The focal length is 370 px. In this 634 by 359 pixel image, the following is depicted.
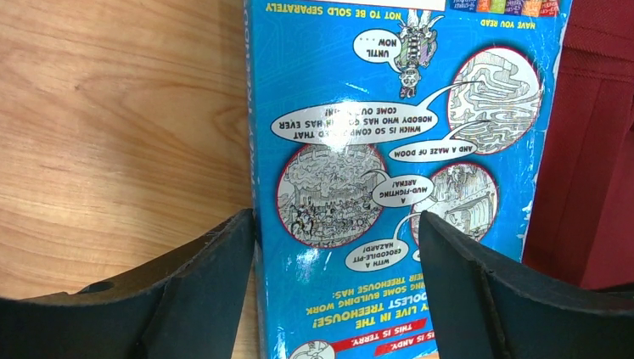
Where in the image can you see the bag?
[626, 135]

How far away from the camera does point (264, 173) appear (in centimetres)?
13.2

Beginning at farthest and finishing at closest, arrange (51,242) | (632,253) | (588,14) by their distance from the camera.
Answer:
1. (632,253)
2. (588,14)
3. (51,242)

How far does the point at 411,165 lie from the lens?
14.8 cm

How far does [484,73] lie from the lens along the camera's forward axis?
0.145 metres

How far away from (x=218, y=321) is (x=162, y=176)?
63 millimetres

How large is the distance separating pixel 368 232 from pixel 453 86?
0.225ft

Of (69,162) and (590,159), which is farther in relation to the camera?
(590,159)

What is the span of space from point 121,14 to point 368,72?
85 mm

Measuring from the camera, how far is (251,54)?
119 millimetres

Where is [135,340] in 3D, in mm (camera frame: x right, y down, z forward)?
(-30, 27, 63)

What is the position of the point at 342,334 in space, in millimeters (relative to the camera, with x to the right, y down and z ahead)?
(12, 69, 164)

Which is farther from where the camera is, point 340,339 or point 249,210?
point 340,339

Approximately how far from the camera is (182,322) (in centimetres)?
8.1

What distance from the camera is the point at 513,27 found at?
0.464 feet

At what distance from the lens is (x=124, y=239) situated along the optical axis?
0.145 meters

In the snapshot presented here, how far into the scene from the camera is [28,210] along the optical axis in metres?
0.131

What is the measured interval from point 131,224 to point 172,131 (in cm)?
3.9
